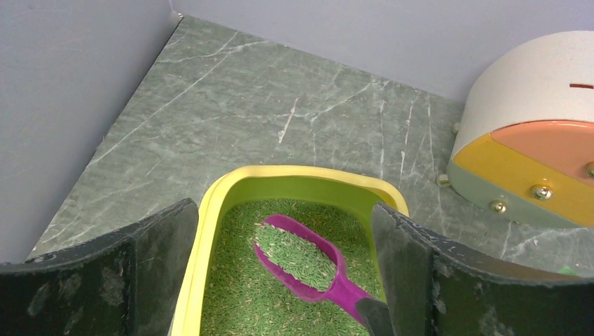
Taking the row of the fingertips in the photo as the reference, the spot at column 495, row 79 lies above it.
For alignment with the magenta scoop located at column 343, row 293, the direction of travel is right.
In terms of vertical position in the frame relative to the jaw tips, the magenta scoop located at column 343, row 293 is further down.
